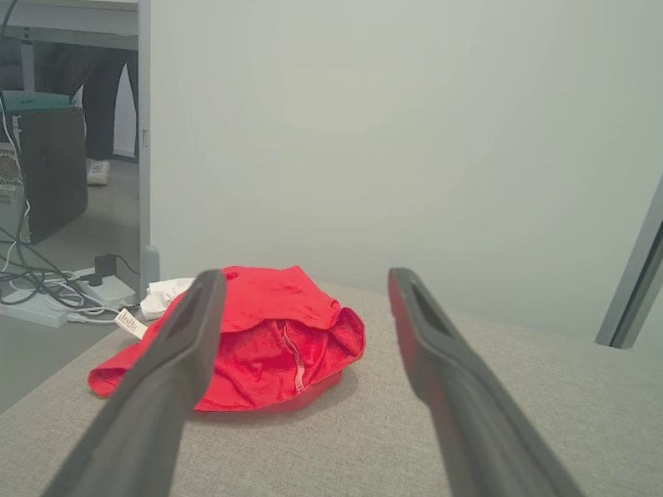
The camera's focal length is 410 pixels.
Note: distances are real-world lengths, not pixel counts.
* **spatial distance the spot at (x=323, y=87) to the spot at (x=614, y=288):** 63.6 cm
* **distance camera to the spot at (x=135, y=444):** 6.2 cm
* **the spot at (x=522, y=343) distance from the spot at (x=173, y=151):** 72.2 cm
